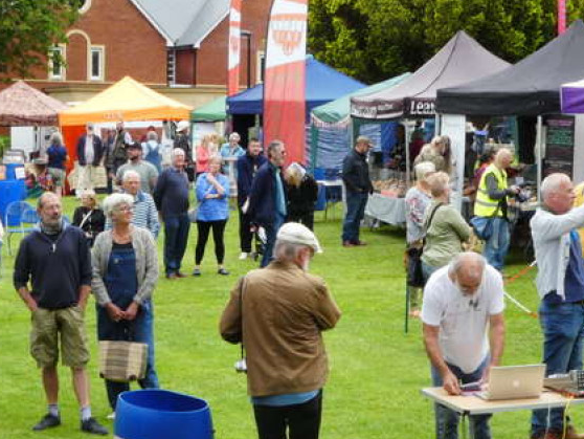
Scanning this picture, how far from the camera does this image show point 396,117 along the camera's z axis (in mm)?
22014

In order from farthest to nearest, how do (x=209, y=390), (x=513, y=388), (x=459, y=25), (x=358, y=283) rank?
(x=459, y=25)
(x=358, y=283)
(x=209, y=390)
(x=513, y=388)

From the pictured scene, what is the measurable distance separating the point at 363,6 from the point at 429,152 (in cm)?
2241

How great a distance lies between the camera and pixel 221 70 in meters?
61.2

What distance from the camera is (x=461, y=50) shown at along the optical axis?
23474mm

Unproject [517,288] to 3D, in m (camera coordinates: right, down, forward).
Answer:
(3.04, 0.93, 16.58)

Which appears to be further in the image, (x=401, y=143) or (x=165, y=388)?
(x=401, y=143)

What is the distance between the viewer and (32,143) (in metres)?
44.2

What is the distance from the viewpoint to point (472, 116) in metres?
20.0

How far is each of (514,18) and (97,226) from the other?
2960 centimetres

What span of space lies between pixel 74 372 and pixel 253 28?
5249 centimetres

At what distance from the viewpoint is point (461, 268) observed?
7.48 meters

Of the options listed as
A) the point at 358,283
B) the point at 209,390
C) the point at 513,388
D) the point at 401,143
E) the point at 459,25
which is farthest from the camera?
the point at 459,25

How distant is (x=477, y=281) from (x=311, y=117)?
20466 mm

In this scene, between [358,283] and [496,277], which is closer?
[496,277]

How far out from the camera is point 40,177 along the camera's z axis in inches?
1303

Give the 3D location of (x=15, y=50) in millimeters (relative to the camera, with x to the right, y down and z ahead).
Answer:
(-9711, -5912, 42784)

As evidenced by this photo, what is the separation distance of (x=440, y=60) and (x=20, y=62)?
23.6 meters

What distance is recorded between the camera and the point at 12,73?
4778cm

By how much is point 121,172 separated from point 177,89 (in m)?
45.7

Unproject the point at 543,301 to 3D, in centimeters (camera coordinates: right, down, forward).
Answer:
(180, 59, 881)

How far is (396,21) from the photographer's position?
40.0m
